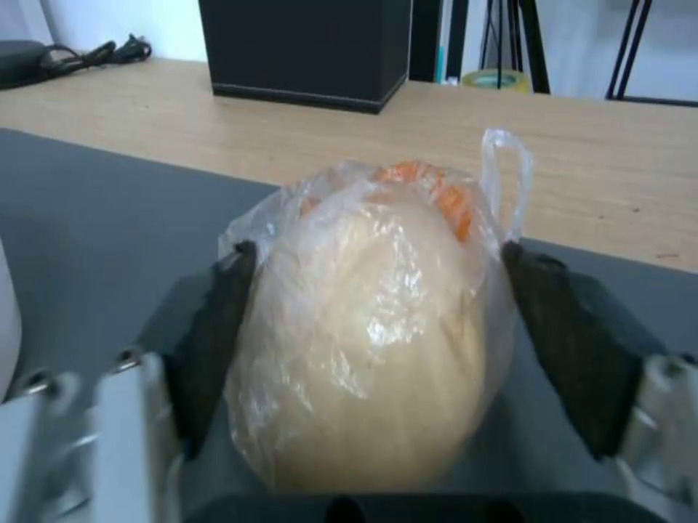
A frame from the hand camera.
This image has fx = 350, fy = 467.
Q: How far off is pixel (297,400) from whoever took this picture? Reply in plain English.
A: I'd estimate 0.091 m.
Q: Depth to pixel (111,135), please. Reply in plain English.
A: 0.330 m from the camera.
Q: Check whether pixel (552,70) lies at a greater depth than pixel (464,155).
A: Yes
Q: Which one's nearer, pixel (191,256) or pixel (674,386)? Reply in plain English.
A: Pixel (674,386), I think.
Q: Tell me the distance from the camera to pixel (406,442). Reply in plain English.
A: Pixel (406,442) sits about 0.090 m away.
